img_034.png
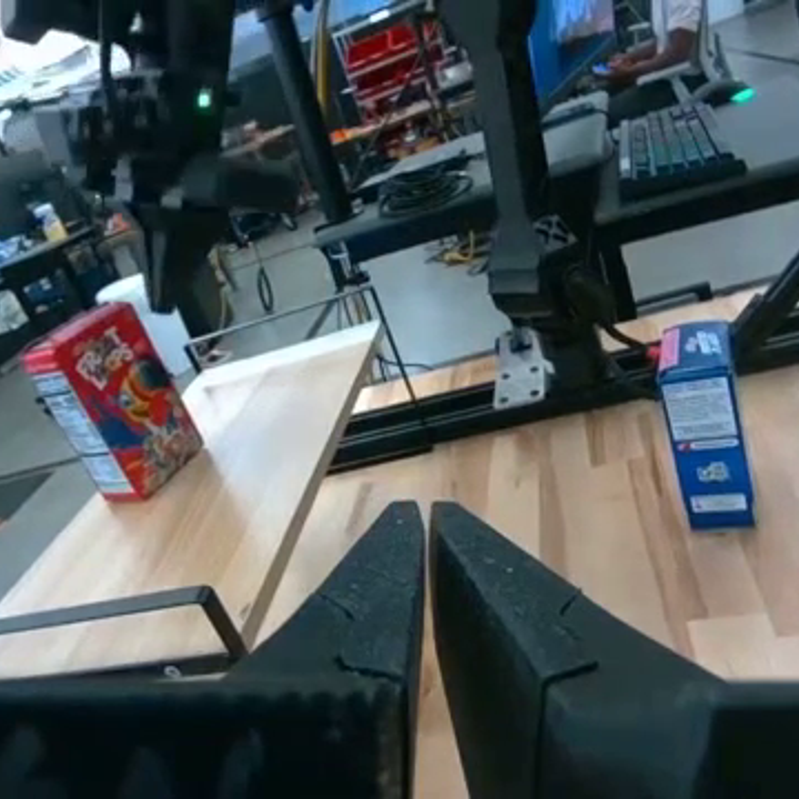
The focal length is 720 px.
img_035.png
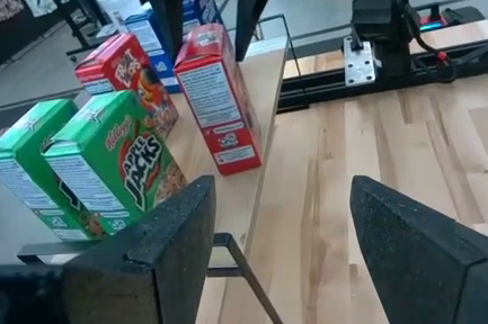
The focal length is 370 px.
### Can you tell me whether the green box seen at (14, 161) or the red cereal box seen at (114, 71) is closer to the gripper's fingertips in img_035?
The green box.

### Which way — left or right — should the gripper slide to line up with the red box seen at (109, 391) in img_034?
Left.

